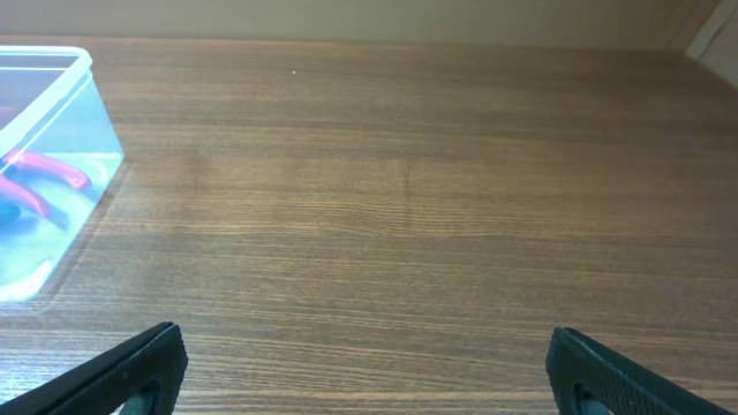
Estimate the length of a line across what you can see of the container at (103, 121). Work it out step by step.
Physical size ≈ 16.5 cm
Edges: (61, 46), (61, 259)
Size in pixels = 259 − 46 = 213 px
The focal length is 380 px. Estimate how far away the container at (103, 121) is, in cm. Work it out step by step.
Distance = focal length × physical size / size in pixels = 380 × 16.5 / 213 = 29.4 cm
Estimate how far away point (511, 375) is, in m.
0.22
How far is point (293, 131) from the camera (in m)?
0.40
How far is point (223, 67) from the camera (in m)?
0.49
